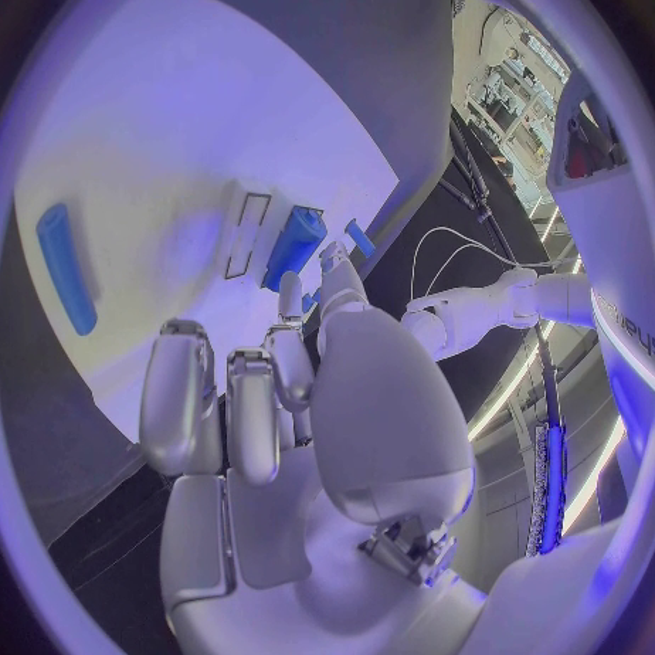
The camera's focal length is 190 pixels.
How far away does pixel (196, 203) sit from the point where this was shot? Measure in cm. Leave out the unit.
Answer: 7.7
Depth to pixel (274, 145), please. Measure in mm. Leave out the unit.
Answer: 89
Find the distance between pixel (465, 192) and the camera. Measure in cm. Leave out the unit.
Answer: 53.5
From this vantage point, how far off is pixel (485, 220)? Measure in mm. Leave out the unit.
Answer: 510
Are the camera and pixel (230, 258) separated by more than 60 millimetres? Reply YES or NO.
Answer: YES
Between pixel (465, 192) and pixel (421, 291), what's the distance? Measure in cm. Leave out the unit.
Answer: 36.3
